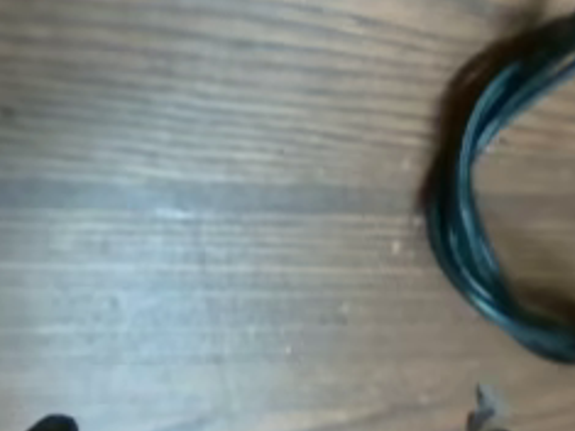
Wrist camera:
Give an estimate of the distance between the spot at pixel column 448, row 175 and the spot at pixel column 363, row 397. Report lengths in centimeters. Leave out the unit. 9.6
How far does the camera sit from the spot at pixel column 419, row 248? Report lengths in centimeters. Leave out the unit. 26.6
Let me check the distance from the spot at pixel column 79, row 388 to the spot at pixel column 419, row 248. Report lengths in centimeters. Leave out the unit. 12.0
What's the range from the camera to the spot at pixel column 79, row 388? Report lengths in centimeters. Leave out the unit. 26.0
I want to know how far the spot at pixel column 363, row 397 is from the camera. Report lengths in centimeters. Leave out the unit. 29.6
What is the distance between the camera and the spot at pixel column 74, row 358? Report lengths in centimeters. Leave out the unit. 25.4
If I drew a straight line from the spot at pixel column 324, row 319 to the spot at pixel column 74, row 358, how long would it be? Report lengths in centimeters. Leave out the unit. 8.2
